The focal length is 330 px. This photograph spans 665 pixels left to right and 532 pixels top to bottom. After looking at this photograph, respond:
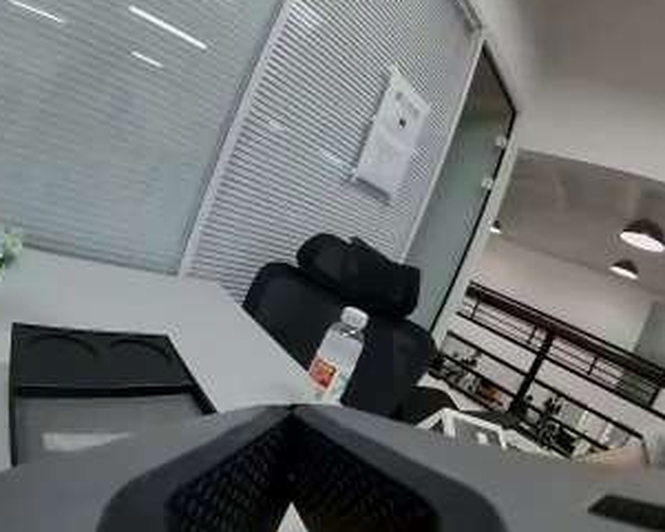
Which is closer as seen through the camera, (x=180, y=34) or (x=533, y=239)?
(x=180, y=34)

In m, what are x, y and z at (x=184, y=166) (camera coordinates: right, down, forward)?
(-0.404, -0.272, 0.831)

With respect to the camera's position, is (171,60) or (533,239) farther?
(533,239)

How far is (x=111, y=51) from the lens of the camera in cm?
58.8

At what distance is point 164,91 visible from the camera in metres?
0.71

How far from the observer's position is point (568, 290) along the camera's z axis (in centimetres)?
471.8

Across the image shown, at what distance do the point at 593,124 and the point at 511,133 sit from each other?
65.2 centimetres

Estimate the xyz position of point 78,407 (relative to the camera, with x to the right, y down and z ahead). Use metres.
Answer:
(-0.236, 0.141, 0.254)

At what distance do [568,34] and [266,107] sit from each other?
118.56 inches

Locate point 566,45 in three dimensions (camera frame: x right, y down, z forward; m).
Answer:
(2.058, -1.812, 2.234)

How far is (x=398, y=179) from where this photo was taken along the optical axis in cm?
149.1

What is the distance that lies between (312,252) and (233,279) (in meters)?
0.31

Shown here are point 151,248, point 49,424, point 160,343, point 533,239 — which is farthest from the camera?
point 533,239

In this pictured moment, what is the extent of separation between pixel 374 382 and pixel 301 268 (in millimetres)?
379

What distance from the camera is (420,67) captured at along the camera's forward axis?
4.422 ft

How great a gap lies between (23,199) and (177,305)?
1.510 ft

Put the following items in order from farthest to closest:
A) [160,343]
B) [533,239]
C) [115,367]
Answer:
[533,239], [160,343], [115,367]

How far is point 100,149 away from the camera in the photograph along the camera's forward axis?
66.4cm

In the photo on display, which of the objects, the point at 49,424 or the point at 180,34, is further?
the point at 180,34

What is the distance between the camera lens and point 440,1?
1297 mm

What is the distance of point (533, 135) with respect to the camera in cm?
234.2

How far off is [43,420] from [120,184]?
687mm

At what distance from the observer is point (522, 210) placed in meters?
4.84
